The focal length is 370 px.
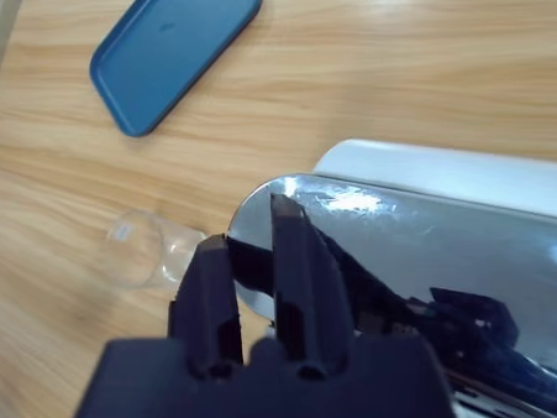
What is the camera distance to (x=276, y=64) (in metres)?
0.400

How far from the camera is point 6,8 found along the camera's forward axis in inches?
42.76

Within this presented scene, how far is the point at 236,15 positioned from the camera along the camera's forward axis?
1.421 ft

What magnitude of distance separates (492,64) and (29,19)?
2.274ft

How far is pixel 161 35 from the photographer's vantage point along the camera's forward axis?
1.570 ft

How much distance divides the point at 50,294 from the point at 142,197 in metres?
0.193

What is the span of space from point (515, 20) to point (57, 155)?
546mm

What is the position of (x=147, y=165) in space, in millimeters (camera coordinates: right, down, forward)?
(-157, -52, 443)

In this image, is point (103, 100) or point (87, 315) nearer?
point (87, 315)

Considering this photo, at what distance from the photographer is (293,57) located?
1.291ft

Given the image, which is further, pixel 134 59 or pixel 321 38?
pixel 134 59

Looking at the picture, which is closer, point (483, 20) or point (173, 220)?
point (483, 20)

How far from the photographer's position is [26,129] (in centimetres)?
56.3

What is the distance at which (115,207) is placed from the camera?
0.450 m

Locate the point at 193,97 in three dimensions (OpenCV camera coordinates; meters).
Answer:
(-0.098, -0.128, 0.437)

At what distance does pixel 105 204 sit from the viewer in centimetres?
45.8

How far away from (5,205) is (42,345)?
0.231 m
